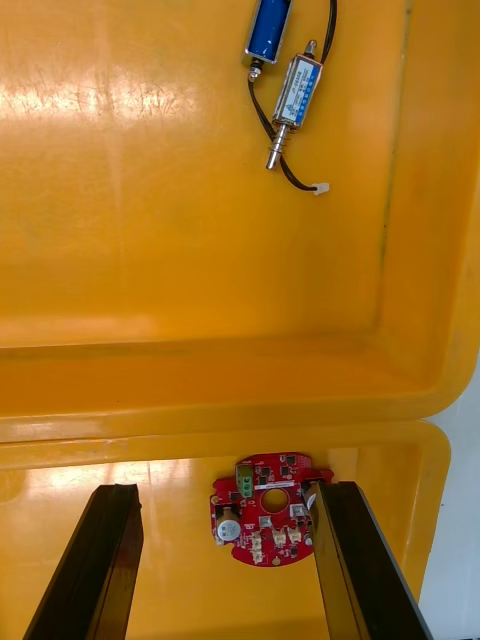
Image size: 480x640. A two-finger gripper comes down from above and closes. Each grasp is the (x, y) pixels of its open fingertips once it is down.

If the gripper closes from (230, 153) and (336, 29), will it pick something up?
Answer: No

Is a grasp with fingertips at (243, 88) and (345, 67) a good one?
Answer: No

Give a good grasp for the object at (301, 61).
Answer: [[246, 125], [335, 103]]

